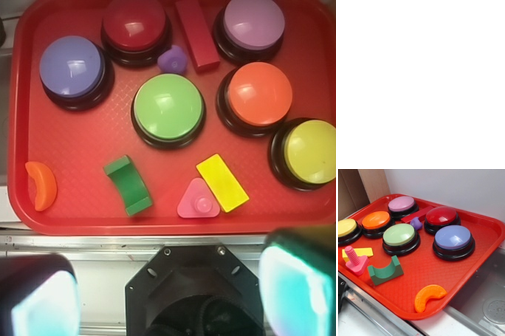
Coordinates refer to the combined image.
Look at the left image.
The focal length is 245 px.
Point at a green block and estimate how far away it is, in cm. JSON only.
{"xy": [128, 185], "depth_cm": 26.2}
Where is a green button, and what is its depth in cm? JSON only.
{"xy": [168, 107], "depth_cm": 25.4}
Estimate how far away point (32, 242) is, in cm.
28.0
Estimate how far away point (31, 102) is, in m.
0.285
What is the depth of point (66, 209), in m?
0.277
